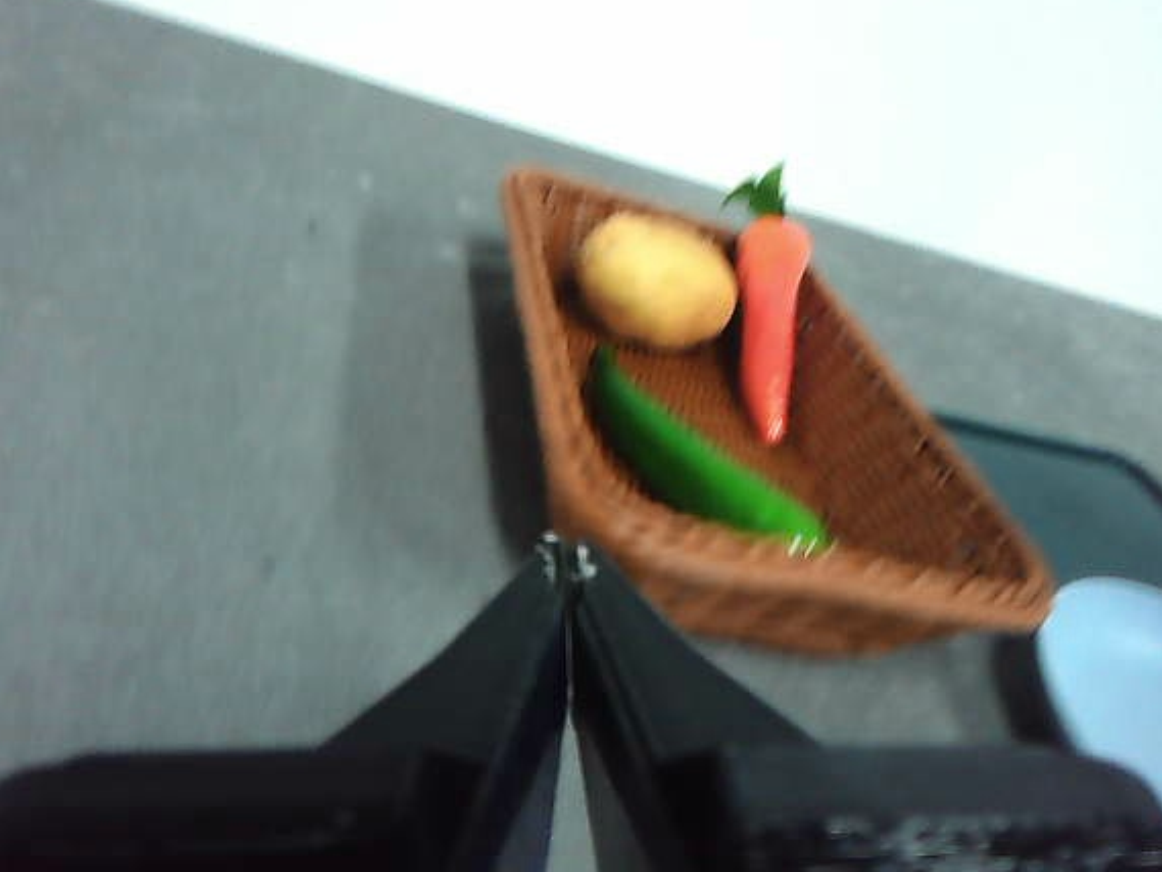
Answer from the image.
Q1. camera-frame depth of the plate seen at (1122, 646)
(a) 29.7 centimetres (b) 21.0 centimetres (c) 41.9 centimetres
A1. c

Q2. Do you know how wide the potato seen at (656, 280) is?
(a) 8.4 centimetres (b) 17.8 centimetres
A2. a

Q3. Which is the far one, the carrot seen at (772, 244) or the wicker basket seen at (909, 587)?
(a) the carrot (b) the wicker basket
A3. a

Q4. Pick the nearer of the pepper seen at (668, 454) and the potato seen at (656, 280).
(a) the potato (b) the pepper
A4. b

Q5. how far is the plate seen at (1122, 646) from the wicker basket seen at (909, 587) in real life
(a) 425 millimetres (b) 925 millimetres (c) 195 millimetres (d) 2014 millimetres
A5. c

